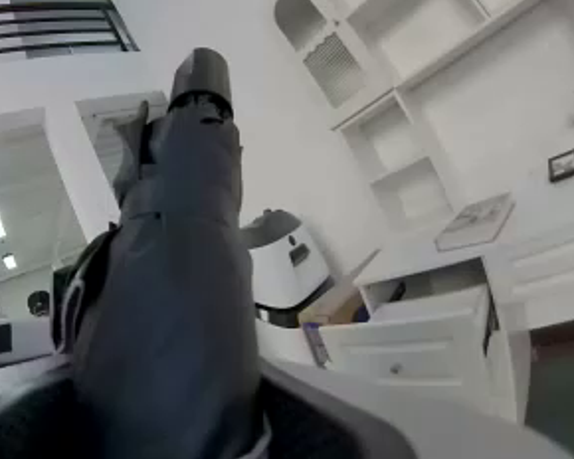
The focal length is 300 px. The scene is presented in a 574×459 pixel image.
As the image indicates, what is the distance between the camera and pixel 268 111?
1747mm

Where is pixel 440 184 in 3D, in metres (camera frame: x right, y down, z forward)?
(0.686, -0.184, 1.361)

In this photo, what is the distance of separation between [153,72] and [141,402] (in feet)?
9.008

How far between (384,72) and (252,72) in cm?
92.6

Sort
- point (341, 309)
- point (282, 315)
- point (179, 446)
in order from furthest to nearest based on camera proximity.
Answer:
point (282, 315)
point (341, 309)
point (179, 446)

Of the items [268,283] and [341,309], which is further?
[268,283]

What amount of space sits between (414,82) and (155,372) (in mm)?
1340

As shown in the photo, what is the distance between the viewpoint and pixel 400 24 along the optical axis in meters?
1.171

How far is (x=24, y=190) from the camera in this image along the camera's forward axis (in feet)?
7.952

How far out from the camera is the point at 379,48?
1227mm

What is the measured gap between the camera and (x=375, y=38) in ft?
4.065

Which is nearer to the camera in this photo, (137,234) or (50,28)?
(137,234)

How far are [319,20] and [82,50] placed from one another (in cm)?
213.6

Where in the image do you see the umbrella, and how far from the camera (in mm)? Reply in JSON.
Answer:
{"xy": [179, 279], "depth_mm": 85}

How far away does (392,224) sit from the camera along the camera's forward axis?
1.339m

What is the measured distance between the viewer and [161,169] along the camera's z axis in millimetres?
97

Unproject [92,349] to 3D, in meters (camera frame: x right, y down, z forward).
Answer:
(-0.057, 0.039, 0.075)

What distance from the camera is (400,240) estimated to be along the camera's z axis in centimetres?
123.8
